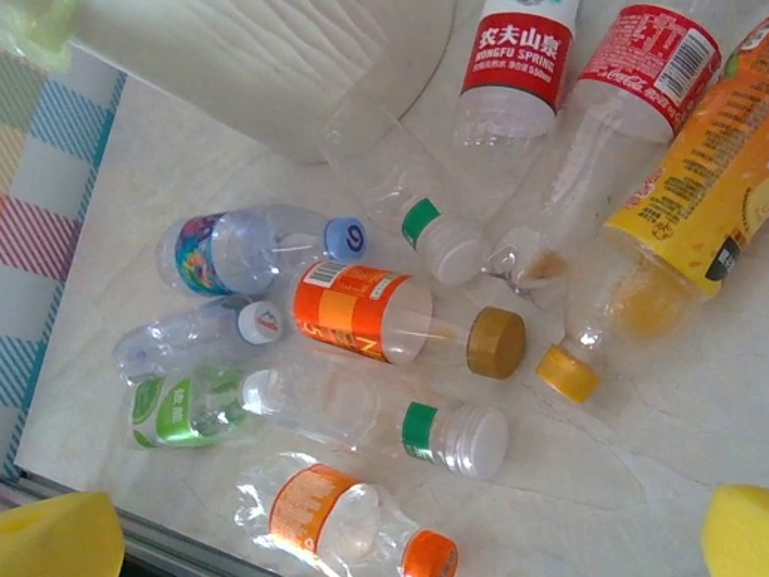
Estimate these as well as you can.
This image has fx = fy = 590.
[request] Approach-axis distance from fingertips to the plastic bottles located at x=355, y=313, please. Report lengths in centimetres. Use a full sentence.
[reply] In the gripper's forward direction, the gap from the tips to the plastic bottles located at x=355, y=313 measures 25.4 centimetres.
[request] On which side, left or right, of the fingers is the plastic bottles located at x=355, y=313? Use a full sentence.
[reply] Horizontally, the plastic bottles located at x=355, y=313 are offset from the gripper to the left.
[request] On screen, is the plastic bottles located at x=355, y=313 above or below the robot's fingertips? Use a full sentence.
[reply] In the camera image, the plastic bottles located at x=355, y=313 is above the robot's fingertips.
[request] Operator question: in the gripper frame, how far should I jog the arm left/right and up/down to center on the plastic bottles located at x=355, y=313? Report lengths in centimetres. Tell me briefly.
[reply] You'd move 3.0 centimetres to the left and 9.6 centimetres down.
